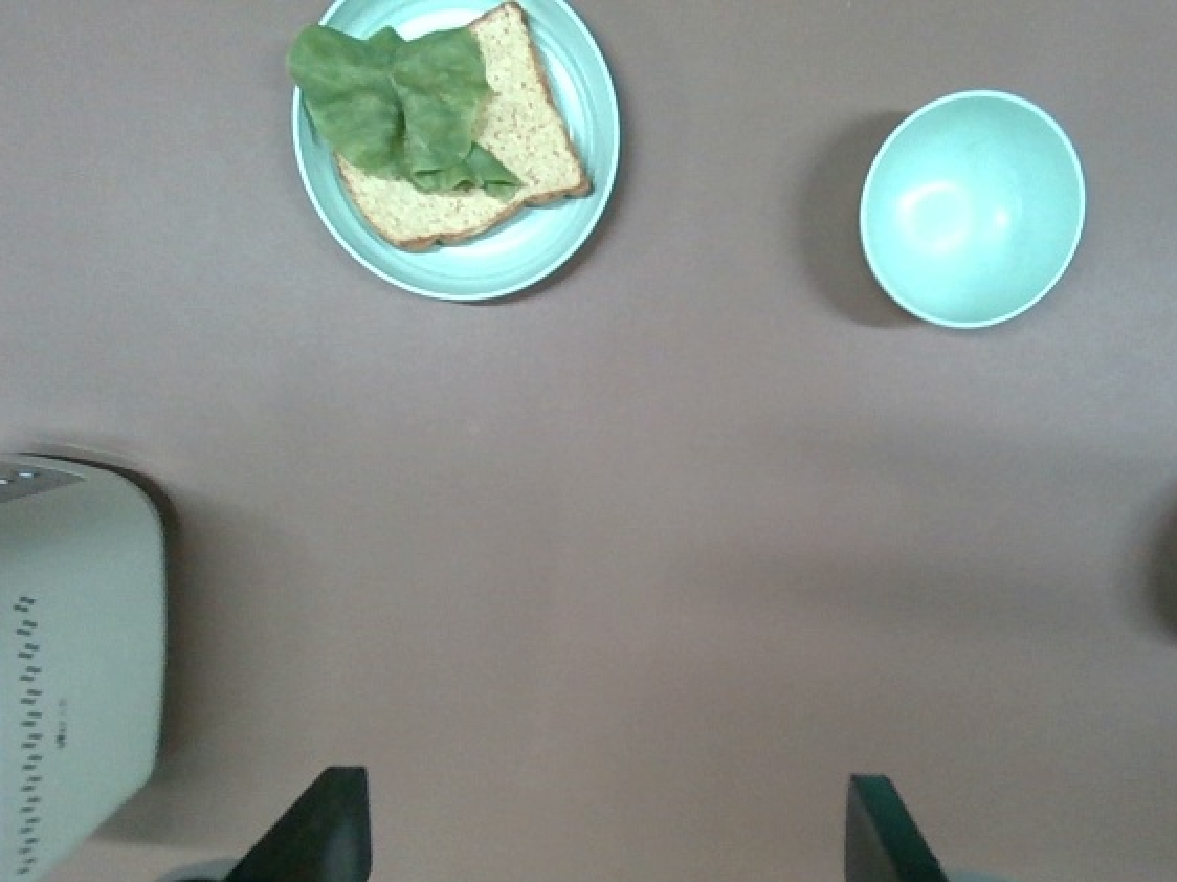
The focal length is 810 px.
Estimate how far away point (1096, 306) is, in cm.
54.7
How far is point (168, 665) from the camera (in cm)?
57.9
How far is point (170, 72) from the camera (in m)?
0.50
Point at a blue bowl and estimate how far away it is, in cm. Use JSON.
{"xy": [972, 210], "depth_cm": 52.4}
